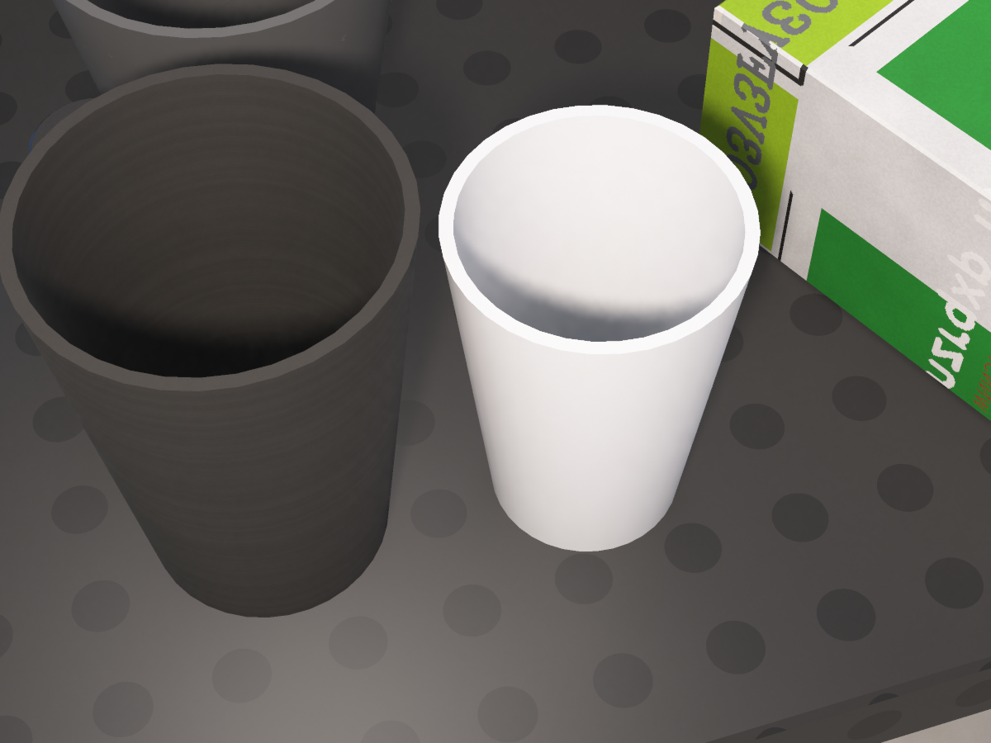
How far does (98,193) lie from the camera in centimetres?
39.4

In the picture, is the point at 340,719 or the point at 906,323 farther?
the point at 906,323

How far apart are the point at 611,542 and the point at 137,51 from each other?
16.0 cm

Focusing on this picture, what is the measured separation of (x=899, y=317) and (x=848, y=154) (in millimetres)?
48

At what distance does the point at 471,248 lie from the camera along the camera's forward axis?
40.5 centimetres

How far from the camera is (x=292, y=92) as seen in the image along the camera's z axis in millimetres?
387

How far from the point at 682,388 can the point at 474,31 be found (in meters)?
0.195

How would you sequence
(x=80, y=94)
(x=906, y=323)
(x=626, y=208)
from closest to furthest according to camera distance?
(x=626, y=208) < (x=906, y=323) < (x=80, y=94)

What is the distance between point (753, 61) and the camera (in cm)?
45.6

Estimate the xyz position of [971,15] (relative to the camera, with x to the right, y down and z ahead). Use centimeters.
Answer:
(11.5, -8.6, 45.2)

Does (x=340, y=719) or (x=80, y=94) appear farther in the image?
(x=80, y=94)

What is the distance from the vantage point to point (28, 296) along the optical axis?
36.1cm

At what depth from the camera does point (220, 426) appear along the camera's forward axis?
0.354 meters

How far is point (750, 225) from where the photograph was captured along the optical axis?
38.4cm

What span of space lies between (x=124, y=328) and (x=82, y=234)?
0.032 metres

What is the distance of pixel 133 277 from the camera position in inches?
16.35

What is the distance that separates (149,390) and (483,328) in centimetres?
7.1

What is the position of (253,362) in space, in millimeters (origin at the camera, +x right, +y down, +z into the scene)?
(-58, -2, 453)

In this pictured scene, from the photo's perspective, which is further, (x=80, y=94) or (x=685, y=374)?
(x=80, y=94)

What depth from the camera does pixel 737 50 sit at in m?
0.459

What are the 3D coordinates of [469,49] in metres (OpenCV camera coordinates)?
(-0.008, -0.094, 0.546)

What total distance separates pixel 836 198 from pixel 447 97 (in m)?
0.126

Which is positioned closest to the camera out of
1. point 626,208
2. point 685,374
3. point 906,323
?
point 685,374
